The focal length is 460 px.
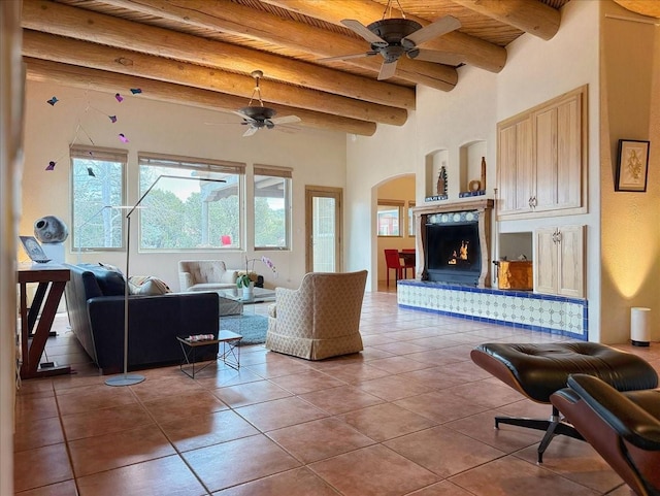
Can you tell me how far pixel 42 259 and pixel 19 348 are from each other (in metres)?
0.84

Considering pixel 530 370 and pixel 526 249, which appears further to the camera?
pixel 526 249

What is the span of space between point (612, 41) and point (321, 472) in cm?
506

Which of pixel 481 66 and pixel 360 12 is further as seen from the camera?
pixel 481 66

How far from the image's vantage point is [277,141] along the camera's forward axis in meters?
9.47

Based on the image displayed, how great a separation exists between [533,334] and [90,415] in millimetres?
4563

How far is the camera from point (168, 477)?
6.75ft

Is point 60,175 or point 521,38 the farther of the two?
point 60,175

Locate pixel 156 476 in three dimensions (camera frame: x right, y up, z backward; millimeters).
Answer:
(-788, -1038, -2066)

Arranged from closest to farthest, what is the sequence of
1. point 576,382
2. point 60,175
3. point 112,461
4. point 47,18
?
point 576,382
point 112,461
point 47,18
point 60,175

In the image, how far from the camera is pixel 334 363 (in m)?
4.01

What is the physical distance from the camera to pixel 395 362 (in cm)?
403

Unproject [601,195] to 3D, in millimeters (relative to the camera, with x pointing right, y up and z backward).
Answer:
(2804, 543, -4703)

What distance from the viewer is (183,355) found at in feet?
13.0

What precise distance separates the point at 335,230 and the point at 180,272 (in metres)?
3.95

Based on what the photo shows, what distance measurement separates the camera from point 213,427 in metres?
2.61

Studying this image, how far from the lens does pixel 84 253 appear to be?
744 centimetres

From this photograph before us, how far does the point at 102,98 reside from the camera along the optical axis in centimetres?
757

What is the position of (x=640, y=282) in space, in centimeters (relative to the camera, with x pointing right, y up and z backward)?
(331, -36, -485)

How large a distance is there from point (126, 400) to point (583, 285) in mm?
4488

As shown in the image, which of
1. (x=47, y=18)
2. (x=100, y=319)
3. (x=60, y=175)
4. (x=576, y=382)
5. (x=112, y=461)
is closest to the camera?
(x=576, y=382)

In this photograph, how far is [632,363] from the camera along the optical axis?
7.97 ft

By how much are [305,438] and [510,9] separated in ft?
15.1
